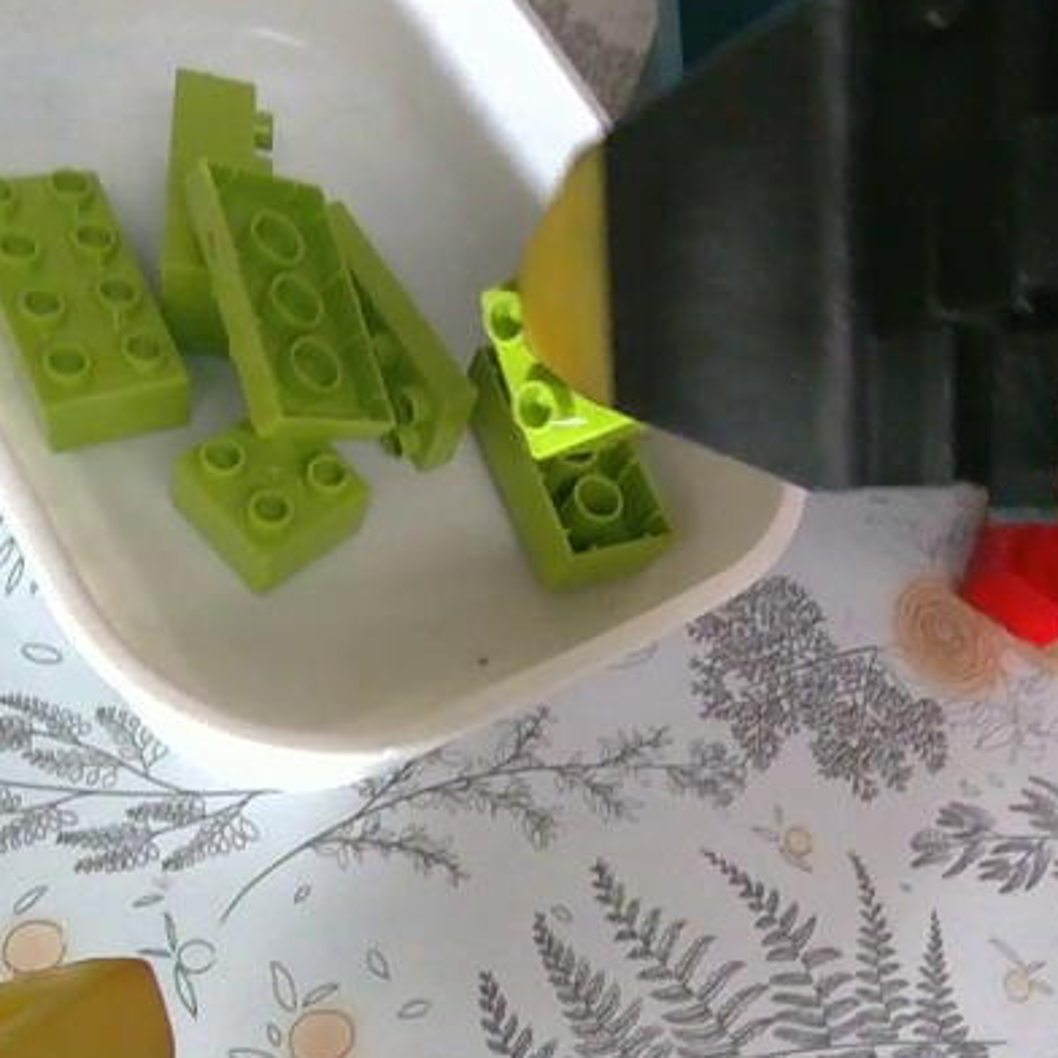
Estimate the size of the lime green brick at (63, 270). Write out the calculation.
Real size ≈ 6.6 cm
Opposite edges: (27, 177), (129, 436)
Apparent size = √((129 − 27)² + (436 − 177)²) = 278 px
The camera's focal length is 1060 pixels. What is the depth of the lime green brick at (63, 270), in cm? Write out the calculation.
Distance from the camera = focal length × real size / apparent size = 1060 × 6.6 / 278 = 25.2 cm
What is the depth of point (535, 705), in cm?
26.4
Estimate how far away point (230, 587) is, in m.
0.243
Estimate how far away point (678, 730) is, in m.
0.276
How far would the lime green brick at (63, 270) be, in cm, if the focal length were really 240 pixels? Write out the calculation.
Distance from the camera = focal length × real size / apparent size = 240 × 6.6 / 278 = 5.7 cm
